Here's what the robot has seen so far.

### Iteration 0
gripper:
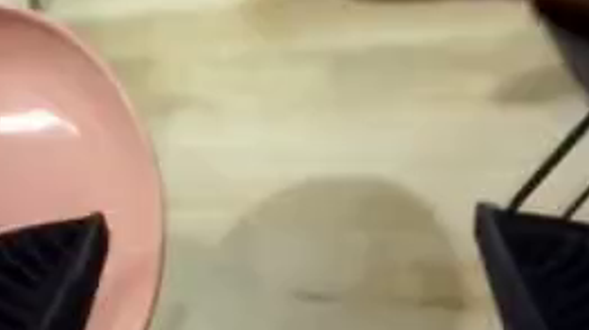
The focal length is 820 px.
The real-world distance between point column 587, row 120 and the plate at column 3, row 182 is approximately 10.4 in.
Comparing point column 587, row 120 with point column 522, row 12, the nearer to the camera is point column 587, row 120.
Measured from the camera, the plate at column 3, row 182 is 13.3 in away.
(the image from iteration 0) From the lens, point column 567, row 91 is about 19.7 in away.

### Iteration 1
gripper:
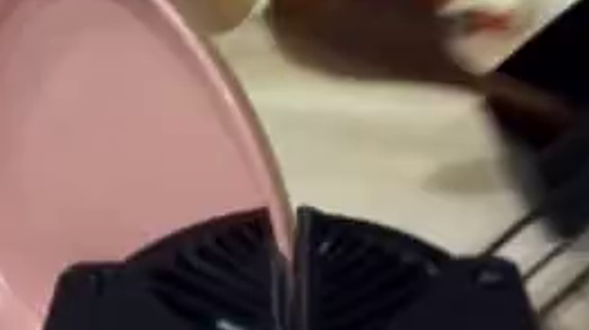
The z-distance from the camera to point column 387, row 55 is 13.9 in.

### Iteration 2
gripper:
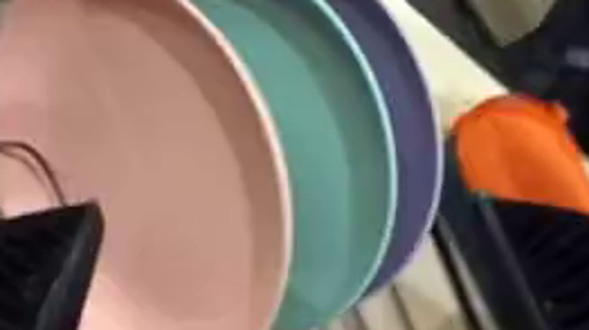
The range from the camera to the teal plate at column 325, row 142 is 13.9 in.
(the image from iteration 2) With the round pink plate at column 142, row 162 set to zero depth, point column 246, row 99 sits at -2.2 in.
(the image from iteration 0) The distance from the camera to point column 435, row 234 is 19.8 in.
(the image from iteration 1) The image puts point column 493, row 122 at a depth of 15.6 in.
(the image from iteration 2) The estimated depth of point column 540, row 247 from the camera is 6.9 in.
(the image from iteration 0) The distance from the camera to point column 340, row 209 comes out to 21.2 in.
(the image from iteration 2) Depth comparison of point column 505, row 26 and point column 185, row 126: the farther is point column 505, row 26.
